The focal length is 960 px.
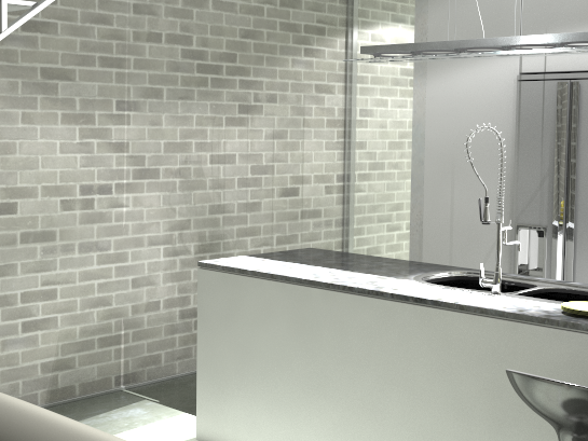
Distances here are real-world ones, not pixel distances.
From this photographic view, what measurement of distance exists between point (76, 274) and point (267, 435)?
68.1 inches

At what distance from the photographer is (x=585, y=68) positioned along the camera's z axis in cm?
554

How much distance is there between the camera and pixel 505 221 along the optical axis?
5.95 meters

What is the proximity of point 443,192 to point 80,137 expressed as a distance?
234cm

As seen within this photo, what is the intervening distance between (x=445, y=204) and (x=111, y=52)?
2.33 metres

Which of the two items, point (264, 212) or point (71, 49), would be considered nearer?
point (71, 49)

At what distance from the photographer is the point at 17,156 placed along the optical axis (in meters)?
5.41

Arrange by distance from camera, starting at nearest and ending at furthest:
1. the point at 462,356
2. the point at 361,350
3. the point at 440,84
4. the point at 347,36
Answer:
the point at 462,356 → the point at 361,350 → the point at 440,84 → the point at 347,36

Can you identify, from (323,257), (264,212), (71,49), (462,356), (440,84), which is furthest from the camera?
(264,212)

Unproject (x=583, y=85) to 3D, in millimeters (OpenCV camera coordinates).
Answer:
(1638, -768, 5512)

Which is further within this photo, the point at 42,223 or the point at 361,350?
the point at 42,223

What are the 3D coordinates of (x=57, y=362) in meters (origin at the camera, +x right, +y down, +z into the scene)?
(-1.43, 0.86, 5.73)

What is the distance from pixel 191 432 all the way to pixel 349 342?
1384mm

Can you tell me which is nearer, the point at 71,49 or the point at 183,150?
the point at 71,49

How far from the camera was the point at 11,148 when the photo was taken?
17.6ft

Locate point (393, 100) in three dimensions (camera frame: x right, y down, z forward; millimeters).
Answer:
(746, -905, 7246)

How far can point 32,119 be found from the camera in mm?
5466

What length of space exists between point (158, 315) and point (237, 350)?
1.56m

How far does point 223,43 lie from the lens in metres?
6.54

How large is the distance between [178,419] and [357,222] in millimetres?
2597

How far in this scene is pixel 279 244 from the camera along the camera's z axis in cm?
712

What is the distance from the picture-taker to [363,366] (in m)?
4.32

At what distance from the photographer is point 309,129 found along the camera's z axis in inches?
286
